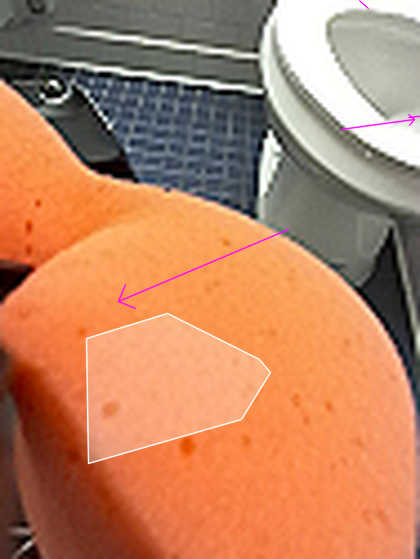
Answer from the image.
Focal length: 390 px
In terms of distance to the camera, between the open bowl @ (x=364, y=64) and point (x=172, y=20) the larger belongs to point (x=172, y=20).
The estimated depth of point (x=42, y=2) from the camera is 0.94 m.
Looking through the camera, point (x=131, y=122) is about 1.01 m away.
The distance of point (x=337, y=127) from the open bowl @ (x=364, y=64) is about 0.38 m.
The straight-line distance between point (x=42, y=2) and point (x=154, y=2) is 0.29 m.
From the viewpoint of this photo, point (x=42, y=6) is 0.95 m away.
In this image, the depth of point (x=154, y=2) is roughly 0.94 m.
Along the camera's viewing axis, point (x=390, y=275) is 0.87 m out.
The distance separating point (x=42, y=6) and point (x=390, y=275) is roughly 1.10 m.
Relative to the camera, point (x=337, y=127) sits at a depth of 0.41 m.
